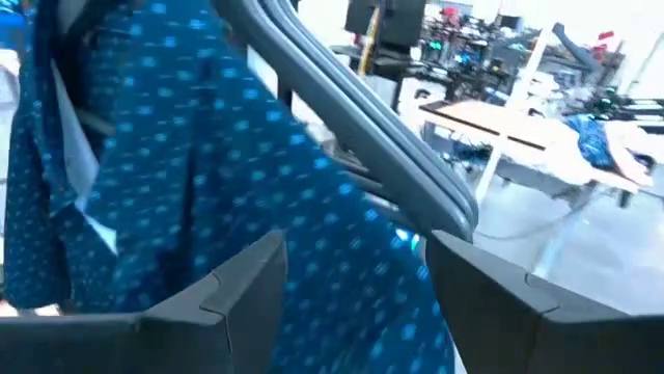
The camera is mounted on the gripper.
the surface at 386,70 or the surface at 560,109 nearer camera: The surface at 560,109
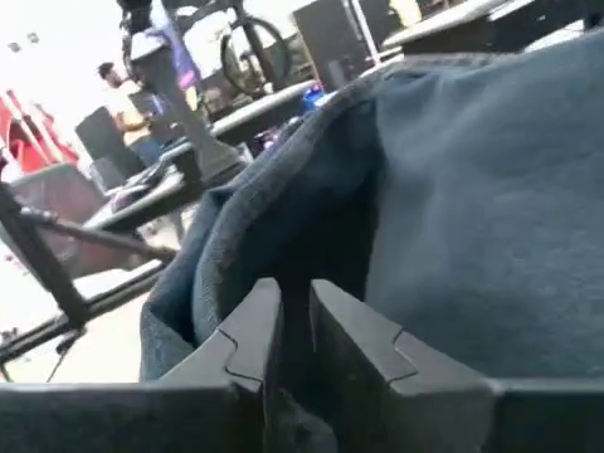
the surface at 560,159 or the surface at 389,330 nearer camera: The surface at 389,330
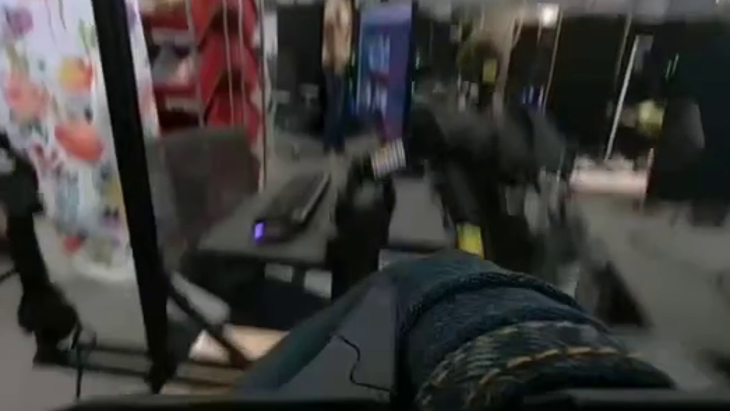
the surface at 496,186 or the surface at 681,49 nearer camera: The surface at 496,186
